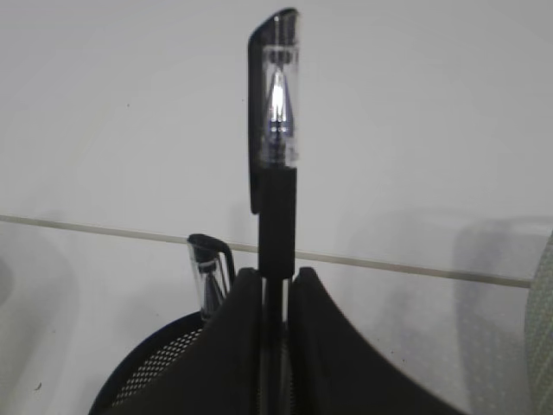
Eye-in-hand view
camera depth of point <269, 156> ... 0.106 meters
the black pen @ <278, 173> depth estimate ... 0.106 meters
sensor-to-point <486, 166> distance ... 0.366 meters
